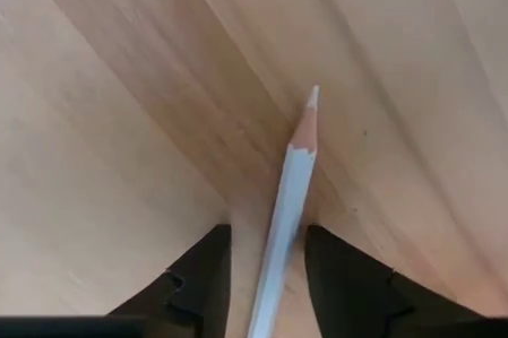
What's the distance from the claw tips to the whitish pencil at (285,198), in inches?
roughly 0.9 in
